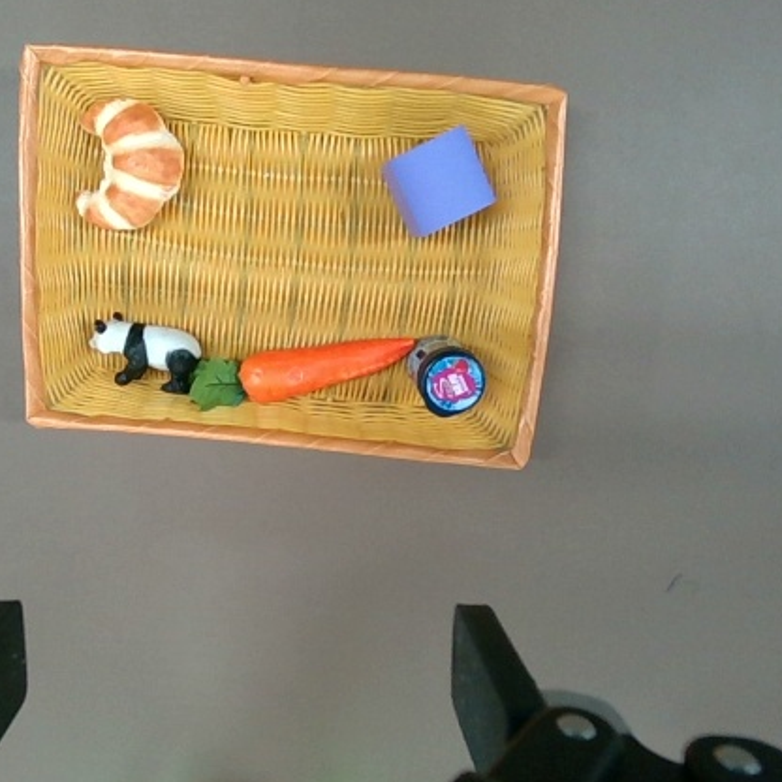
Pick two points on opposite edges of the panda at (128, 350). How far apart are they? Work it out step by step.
True size ≈ 8.9 cm
Opposite edges: (89, 340), (194, 369)
Apparent size = √((194 - 89)² + (369 - 340)²) = 109 px
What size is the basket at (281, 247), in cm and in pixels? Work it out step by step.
True size ≈ 39.6 cm
Opposite edges: (21, 235), (553, 277)
Apparent size = √((553 - 21)² + (277 - 235)²) = 534 px
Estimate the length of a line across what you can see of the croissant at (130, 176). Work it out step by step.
True size ≈ 9.7 cm
Opposite edges: (128, 229), (134, 99)
Apparent size = √((134 - 128)² + (229 - 99)²) = 130 px
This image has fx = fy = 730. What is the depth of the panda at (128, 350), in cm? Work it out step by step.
Distance = focal length × true size / apparent size = 730 × 8.9 / 109 = 59.6 cm
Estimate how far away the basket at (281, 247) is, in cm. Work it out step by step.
Distance = focal length × true size / apparent size = 730 × 39.6 / 534 = 54.1 cm
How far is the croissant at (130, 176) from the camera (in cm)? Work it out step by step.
Distance = focal length × true size / apparent size = 730 × 9.7 / 130 = 54.5 cm
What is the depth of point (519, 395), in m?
0.559
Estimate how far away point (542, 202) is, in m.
0.532
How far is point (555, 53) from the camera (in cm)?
56.6
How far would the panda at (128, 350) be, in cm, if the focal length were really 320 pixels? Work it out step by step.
Distance = focal length × true size / apparent size = 320 × 8.9 / 109 = 26.1 cm
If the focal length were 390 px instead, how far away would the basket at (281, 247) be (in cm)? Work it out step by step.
Distance = focal length × true size / apparent size = 390 × 39.6 / 534 = 28.9 cm
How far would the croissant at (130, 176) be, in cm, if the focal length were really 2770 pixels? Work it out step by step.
Distance = focal length × true size / apparent size = 2770 × 9.7 / 130 = 206.7 cm
